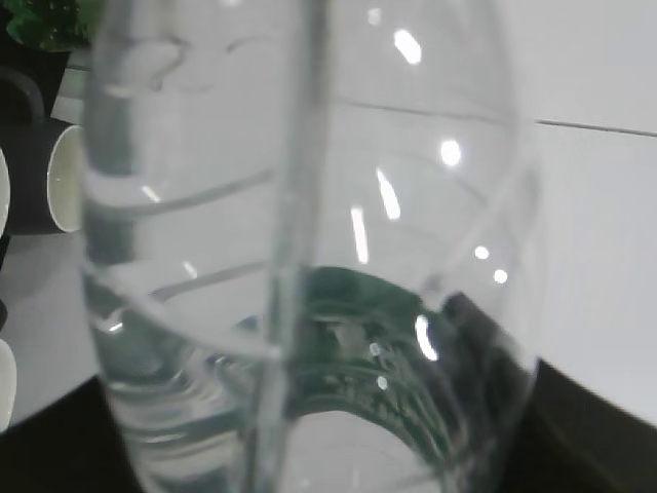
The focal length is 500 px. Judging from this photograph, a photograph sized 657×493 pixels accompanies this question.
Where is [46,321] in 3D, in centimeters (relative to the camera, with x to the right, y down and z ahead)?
(-23.7, 7.9, 42.5)

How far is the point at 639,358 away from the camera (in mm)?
383

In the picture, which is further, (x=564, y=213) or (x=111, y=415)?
(x=564, y=213)

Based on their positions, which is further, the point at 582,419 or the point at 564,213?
the point at 564,213

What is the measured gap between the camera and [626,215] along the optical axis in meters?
0.395

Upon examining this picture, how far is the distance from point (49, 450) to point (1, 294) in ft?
1.302

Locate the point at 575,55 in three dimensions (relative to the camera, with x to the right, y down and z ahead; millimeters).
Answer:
(197, -139, 410)

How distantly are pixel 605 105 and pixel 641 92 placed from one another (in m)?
0.027

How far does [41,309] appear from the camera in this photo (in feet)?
1.379

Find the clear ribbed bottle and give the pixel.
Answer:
(308, 204)

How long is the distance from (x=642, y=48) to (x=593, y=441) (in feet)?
1.428

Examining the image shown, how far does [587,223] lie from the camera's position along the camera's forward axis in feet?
1.311

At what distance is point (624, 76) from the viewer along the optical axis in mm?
402

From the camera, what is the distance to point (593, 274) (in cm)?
39.5

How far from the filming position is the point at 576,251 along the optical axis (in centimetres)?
39.8

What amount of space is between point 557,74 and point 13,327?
478 millimetres

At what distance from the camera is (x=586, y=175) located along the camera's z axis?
0.403m
